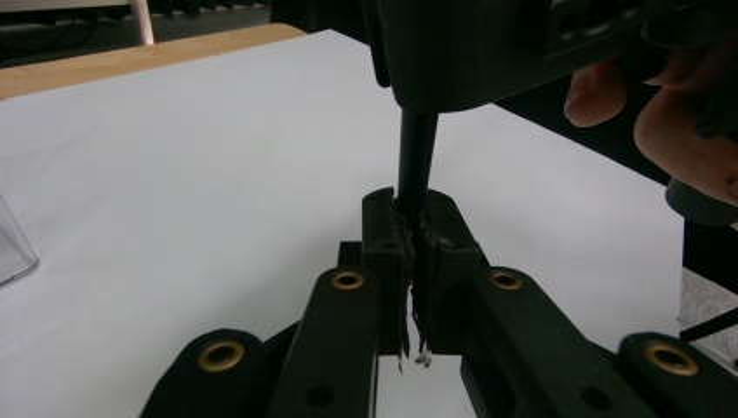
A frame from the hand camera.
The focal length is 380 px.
Is the surface at (441, 397) farther from the camera than the surface at (385, 305), or is it the other way around? Answer: The surface at (441, 397).
Which of the surface at (295, 303) and the surface at (559, 223) is at the front, depth-wise? Answer: The surface at (295, 303).
What's the depth to the surface at (458, 359)? A rough figure will do. Answer: About 0.21 metres.
